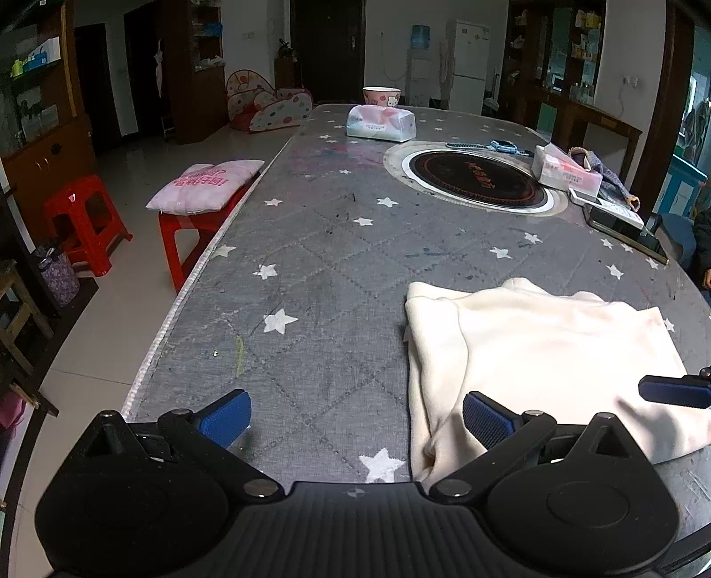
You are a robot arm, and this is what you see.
<question>quick q: the surface at [191, 87] under 400 cm from the cam? (yes/no)</question>
<answer>Yes.</answer>
<question>Length of the straight line joining the surface at [367, 46] and the surface at [305, 439]? Give it in cm. Number only.</question>
<answer>496</answer>
<question>Tell which is farther away: the surface at [305, 439] or the surface at [367, 46].</question>
<answer>surface at [367, 46]</answer>
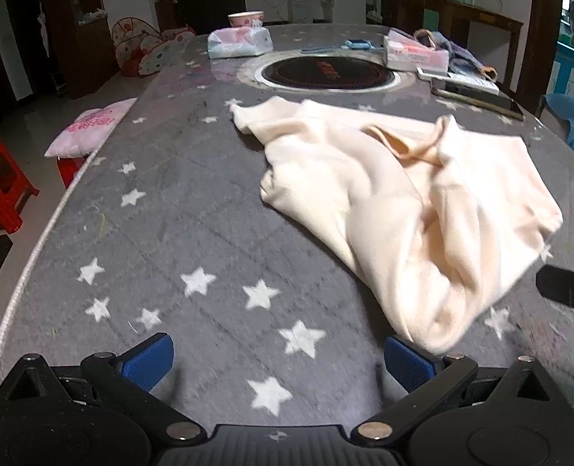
<question>quick q: the surface at [214, 197] under 20 cm from the cam? (yes/no)</question>
<answer>No.</answer>
<question>Length of the straight line joining the surface at [214, 197] and the surface at [249, 402]? Give it in cm. Number only.</question>
<answer>17</answer>
<question>Tell which is farther away: the surface at [147, 219] or the surface at [96, 3].</question>
<answer>surface at [96, 3]</answer>
